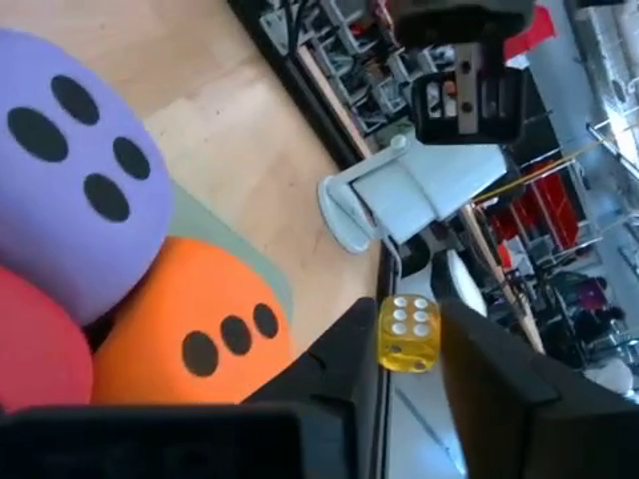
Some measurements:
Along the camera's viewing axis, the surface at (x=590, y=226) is 13.6 ft out.
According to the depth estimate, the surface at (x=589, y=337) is 13.4 ft from the camera.
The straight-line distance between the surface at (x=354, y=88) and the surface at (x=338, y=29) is 0.9 ft.
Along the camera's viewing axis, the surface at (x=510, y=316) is 8.5 ft out.
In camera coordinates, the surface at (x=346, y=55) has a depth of 6.8 ft.
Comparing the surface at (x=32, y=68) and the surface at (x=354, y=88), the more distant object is the surface at (x=354, y=88).
